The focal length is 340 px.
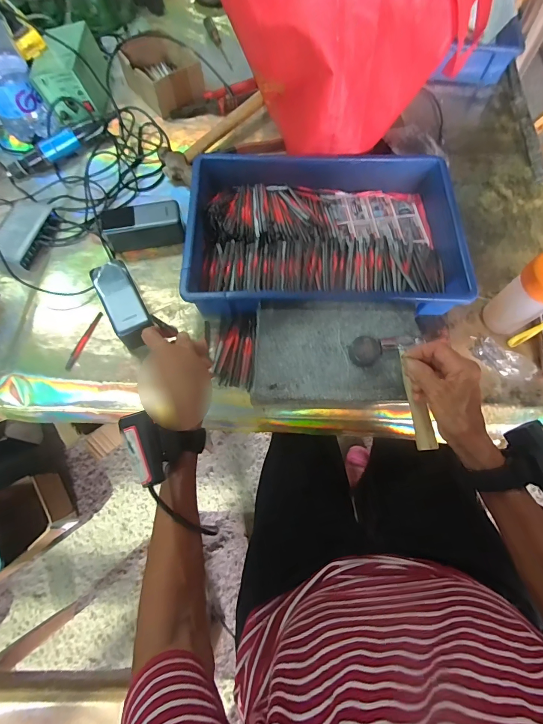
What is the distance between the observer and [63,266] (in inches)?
22.33

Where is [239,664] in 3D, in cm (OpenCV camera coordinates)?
(-3.7, 34.7, 38.9)

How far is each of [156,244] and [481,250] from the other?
0.57m

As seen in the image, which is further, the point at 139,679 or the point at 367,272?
the point at 367,272

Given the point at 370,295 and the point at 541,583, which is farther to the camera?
the point at 370,295

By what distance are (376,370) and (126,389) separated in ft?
1.19

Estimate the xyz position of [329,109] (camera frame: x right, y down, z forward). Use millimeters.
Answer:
(89, -388, 521)

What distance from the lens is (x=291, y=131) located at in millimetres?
597

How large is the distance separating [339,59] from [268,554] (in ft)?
2.28

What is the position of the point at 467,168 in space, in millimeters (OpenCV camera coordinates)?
(384, -379, 663)

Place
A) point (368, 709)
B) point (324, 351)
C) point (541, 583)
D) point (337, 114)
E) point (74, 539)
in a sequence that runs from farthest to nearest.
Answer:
point (74, 539), point (337, 114), point (324, 351), point (541, 583), point (368, 709)

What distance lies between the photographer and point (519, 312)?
517 millimetres

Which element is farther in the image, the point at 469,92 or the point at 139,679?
the point at 469,92

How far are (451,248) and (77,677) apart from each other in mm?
880

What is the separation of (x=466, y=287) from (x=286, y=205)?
31.9 centimetres

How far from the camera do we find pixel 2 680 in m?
0.47

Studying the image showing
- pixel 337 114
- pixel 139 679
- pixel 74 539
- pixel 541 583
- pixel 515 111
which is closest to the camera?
pixel 139 679

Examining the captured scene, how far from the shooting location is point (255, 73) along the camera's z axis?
584 millimetres

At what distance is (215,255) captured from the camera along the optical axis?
0.55 meters

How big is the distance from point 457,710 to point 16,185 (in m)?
0.94

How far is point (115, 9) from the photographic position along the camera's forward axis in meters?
0.85

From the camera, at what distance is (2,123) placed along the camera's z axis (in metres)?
0.68

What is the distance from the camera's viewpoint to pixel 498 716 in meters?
0.20
